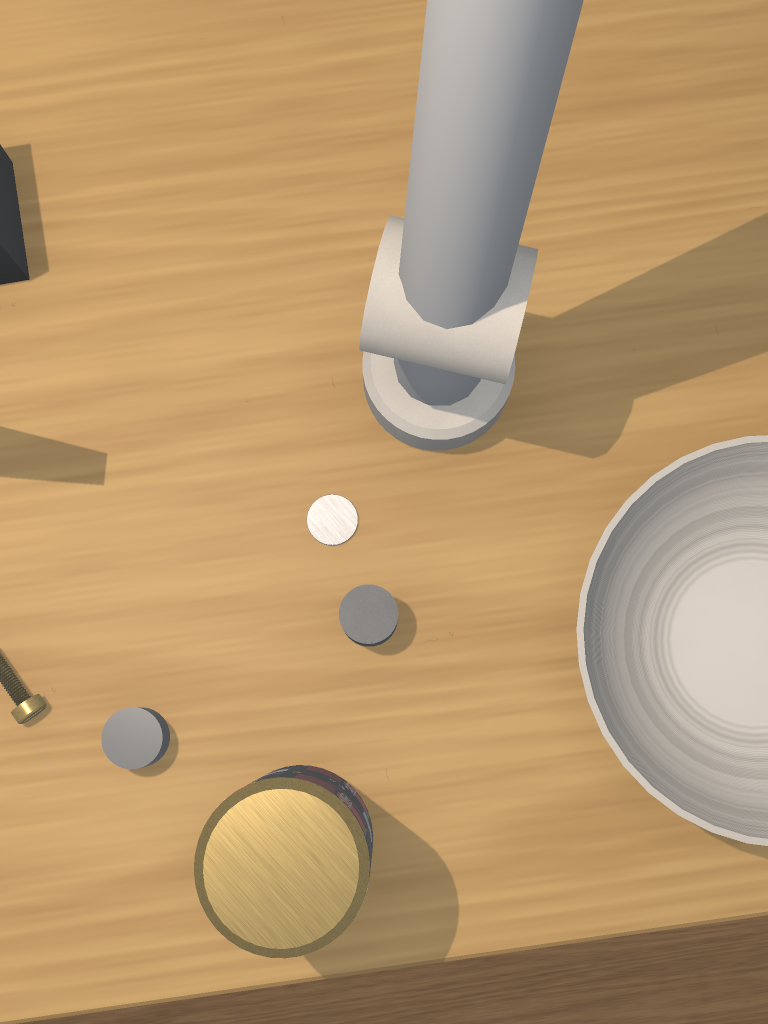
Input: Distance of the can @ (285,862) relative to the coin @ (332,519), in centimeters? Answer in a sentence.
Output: The vector from the coin @ (332,519) to the can @ (285,862) has a length of 18.9 centimetres.
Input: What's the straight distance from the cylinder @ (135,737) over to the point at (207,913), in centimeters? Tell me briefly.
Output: Straight-line distance, the cylinder @ (135,737) to the point at (207,913): 12.4 centimetres.
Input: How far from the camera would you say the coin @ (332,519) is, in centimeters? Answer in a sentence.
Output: From the viewpoint of this photo, the coin @ (332,519) is 65.1 centimetres away.
